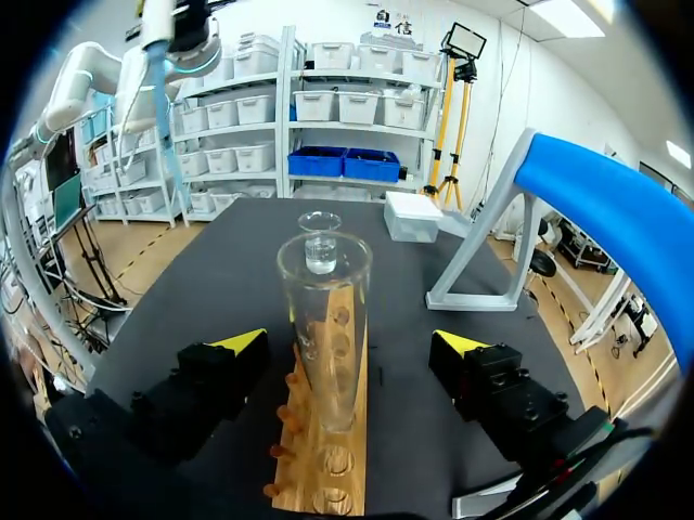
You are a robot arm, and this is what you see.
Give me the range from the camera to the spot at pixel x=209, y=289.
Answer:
0.31 m.
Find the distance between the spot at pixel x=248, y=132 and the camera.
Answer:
1.94 m.
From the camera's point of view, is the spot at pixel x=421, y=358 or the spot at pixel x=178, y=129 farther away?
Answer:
The spot at pixel x=178, y=129.
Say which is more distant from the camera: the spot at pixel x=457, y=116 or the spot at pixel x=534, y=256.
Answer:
The spot at pixel x=457, y=116.
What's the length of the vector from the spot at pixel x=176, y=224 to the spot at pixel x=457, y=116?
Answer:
3.19 m.
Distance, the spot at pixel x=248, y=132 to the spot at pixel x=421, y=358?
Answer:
2.45 m.
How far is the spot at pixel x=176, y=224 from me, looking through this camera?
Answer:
2.03 m.
